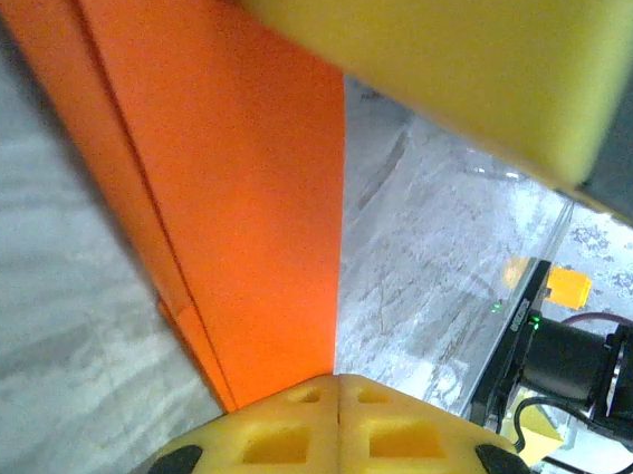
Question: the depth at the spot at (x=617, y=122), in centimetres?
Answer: Roughly 3.4 centimetres from the viewpoint.

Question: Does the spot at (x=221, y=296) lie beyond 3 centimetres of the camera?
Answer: Yes.

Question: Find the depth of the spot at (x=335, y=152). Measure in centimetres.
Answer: Estimated at 7.6 centimetres.

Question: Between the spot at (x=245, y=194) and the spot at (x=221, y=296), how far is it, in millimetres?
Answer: I get 15 millimetres.

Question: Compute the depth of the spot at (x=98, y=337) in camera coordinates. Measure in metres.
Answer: That's 0.051 metres.

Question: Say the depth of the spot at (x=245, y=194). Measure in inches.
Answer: The camera is 2.4 inches from the spot at (x=245, y=194).

